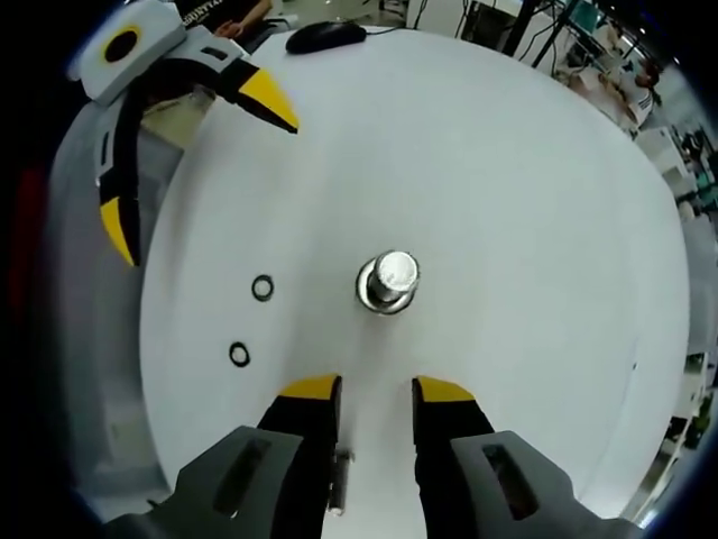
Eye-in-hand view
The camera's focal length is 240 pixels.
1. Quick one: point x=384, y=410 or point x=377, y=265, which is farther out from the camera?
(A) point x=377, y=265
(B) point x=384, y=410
(B)
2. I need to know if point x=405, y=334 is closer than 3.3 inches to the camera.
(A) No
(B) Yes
(A)
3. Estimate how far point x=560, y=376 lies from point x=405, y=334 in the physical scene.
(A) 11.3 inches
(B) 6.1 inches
(B)
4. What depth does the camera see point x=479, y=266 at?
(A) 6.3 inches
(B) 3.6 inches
(A)
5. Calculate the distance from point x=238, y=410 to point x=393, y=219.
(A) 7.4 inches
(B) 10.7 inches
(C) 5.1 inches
(A)
